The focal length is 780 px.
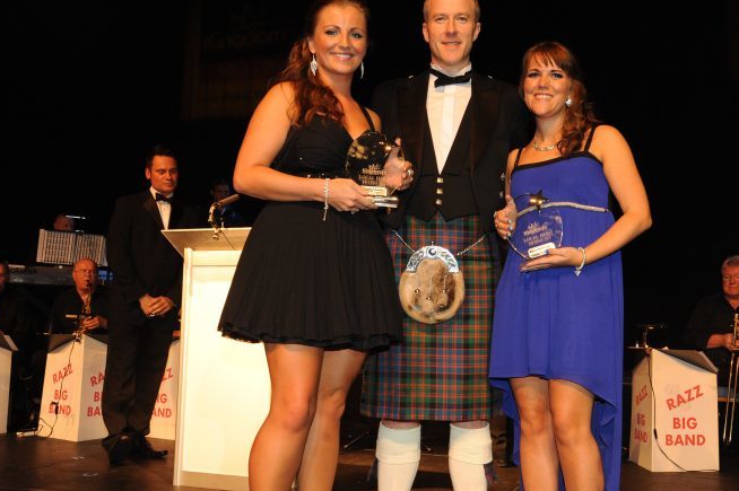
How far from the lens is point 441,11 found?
7.48 ft

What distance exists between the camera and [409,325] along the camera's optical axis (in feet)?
7.40

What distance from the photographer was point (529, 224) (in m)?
2.14

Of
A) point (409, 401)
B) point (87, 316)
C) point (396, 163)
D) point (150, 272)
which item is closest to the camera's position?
point (396, 163)

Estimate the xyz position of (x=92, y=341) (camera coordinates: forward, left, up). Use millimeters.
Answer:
(5475, 1901, -663)

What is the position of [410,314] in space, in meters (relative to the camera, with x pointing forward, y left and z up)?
(2.24, -0.12, -0.20)

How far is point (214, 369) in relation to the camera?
3.74 metres

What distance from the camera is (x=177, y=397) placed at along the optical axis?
382 cm

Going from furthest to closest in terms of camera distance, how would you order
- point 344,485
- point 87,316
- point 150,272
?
point 87,316 > point 150,272 > point 344,485

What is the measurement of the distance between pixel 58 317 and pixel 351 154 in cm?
507

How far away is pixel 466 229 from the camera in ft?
7.43

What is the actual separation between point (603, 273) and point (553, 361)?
290 mm

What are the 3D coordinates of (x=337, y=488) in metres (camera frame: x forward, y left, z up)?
(3.81, 0.16, -1.20)

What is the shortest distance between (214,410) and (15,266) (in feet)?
14.2

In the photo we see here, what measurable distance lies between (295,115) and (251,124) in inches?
5.8

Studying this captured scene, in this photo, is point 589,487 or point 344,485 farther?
point 344,485

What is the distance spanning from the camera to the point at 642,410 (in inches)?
184

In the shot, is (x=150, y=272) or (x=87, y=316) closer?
(x=150, y=272)

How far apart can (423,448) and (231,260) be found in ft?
6.80

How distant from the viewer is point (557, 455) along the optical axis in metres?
2.15

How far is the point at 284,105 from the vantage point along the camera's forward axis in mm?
2025

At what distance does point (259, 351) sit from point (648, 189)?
15.9ft

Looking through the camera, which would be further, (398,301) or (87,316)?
(87,316)
